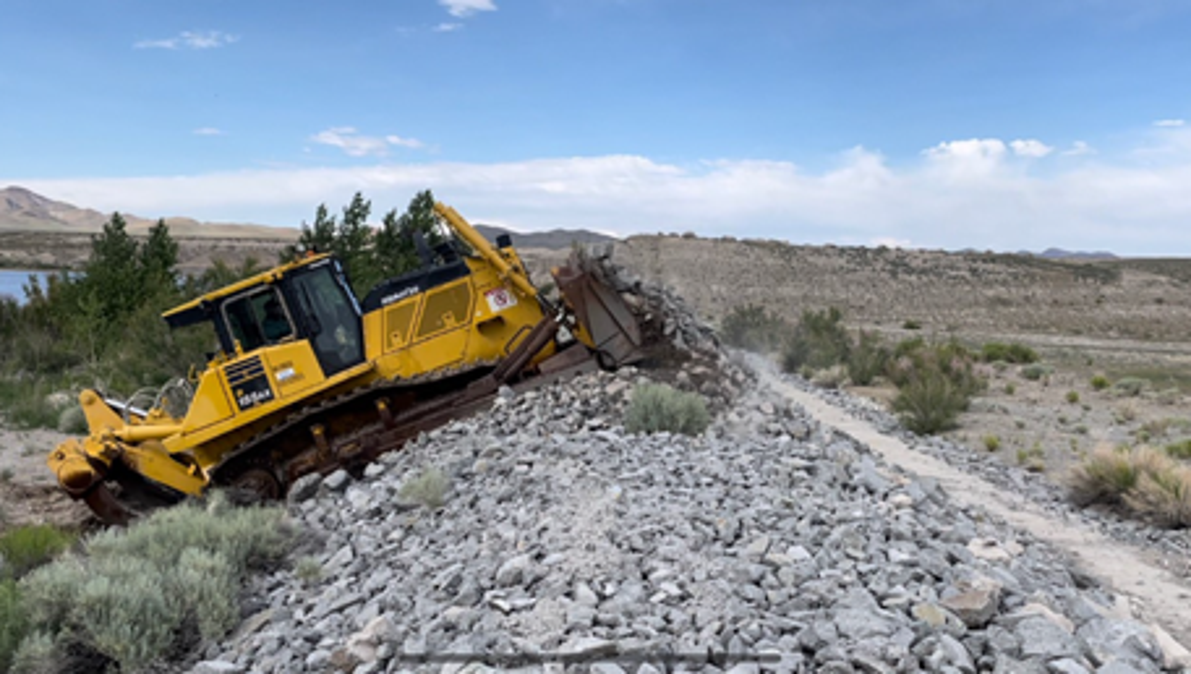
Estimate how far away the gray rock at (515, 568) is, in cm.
643.8
